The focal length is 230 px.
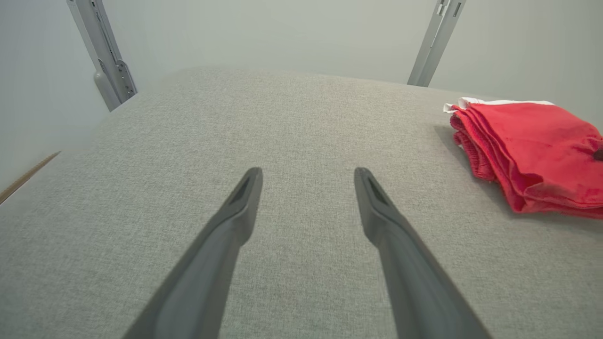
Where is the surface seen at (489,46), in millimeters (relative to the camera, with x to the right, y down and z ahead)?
(561, -344, 659)

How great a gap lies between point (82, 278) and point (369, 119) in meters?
0.331

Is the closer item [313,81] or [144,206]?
[144,206]

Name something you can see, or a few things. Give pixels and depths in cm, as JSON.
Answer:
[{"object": "garment", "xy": [532, 145], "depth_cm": 22.6}]

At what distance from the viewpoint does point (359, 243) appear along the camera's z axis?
18.8 cm

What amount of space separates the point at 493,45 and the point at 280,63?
2.125ft

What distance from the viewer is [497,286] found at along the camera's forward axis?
0.564ft

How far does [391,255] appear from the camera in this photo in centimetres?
7.0

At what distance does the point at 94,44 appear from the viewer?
0.631m

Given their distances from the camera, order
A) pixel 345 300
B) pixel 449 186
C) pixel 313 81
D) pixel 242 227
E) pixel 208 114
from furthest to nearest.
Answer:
pixel 313 81
pixel 208 114
pixel 449 186
pixel 345 300
pixel 242 227

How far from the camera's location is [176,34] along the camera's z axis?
0.703 m

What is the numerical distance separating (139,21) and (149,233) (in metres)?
0.797

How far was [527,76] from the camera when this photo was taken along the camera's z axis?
699mm

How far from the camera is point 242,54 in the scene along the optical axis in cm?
73.2

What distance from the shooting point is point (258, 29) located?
0.681 m

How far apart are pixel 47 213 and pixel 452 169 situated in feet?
1.312

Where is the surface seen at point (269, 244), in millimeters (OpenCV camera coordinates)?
(-26, 66, 183)

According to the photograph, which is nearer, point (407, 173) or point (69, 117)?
point (407, 173)
